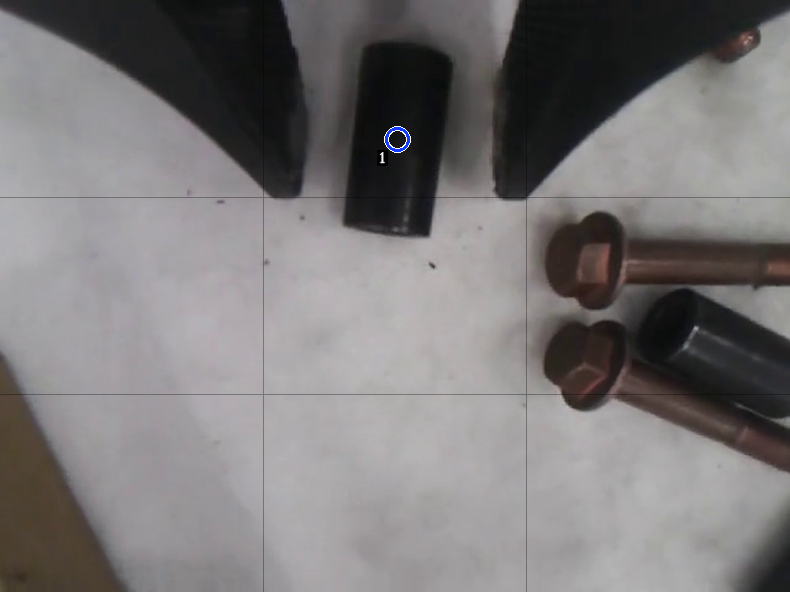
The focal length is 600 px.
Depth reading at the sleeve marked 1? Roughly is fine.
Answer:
12 cm.
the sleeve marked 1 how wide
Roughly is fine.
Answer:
2 cm.
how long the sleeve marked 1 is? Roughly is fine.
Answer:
4 cm.
